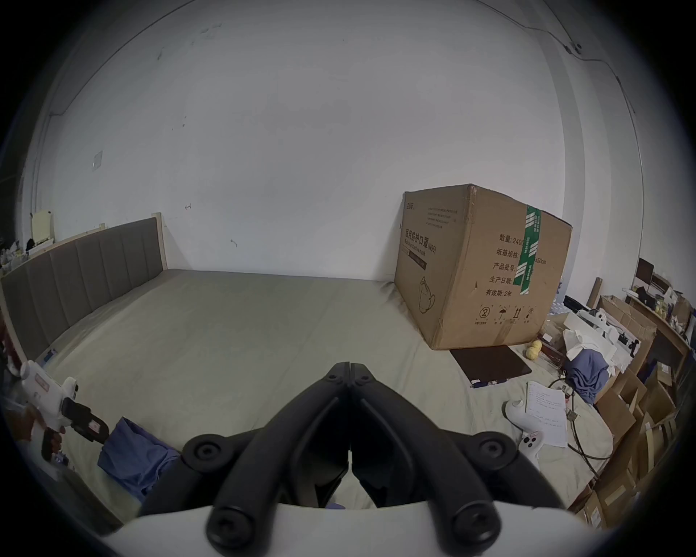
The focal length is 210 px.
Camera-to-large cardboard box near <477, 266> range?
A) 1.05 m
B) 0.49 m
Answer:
B
